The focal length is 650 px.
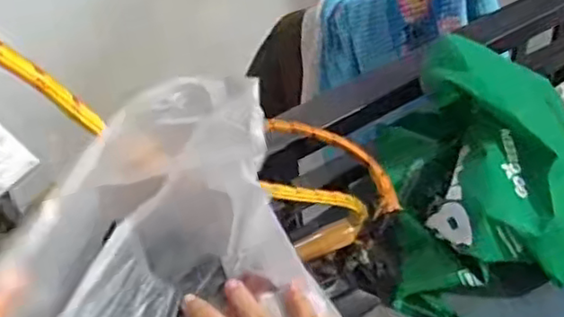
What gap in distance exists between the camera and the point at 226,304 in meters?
0.478

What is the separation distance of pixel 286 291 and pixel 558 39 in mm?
1125

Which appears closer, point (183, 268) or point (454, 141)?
point (183, 268)

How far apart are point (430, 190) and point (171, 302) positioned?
0.536 metres

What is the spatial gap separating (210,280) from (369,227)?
40.9cm

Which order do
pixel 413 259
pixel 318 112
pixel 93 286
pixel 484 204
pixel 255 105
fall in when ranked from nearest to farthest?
1. pixel 255 105
2. pixel 93 286
3. pixel 484 204
4. pixel 413 259
5. pixel 318 112

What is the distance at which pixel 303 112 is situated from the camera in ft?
3.385

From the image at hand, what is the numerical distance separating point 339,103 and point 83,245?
62.3cm

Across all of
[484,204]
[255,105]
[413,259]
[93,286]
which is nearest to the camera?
[255,105]

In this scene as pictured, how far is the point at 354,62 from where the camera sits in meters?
2.081

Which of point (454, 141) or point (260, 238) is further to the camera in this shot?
point (454, 141)

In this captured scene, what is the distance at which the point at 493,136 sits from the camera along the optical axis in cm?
83.6

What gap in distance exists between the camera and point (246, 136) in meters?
0.391

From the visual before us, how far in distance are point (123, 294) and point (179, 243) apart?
0.049 meters

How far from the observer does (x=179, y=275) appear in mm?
465

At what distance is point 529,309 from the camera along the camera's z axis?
2.540 ft

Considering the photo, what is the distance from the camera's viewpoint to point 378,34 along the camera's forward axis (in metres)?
1.957

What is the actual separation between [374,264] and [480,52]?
0.311 metres

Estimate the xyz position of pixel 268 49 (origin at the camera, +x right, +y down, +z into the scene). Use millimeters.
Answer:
(-53, -434, 2545)

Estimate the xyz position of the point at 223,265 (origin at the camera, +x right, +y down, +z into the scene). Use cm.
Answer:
(-4.1, 7.5, 46.8)

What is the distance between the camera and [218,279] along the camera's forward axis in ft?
1.565

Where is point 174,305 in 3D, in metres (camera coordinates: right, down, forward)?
(-0.074, 0.101, 0.462)
